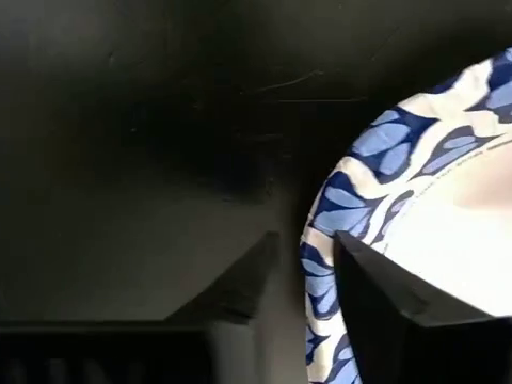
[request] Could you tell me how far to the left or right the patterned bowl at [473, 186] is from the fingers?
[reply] 2.3 in right to line up with the patterned bowl at [473, 186].
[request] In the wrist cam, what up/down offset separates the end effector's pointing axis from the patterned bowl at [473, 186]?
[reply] Roughly 0.6 in up.
